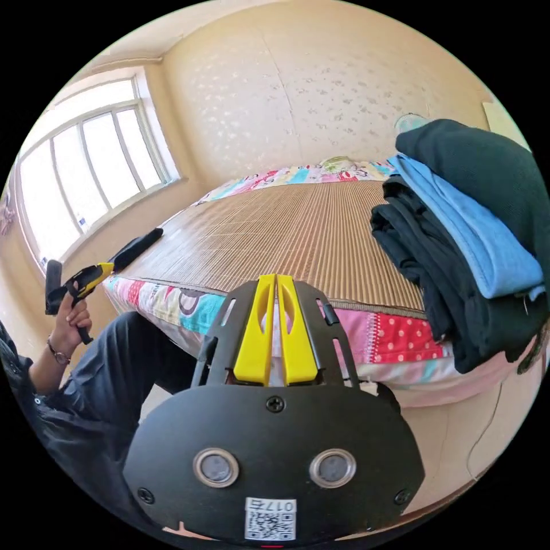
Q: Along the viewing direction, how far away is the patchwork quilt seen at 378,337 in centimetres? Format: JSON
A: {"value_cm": 20.1}
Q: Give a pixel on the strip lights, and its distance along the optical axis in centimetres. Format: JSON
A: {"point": null, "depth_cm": null}
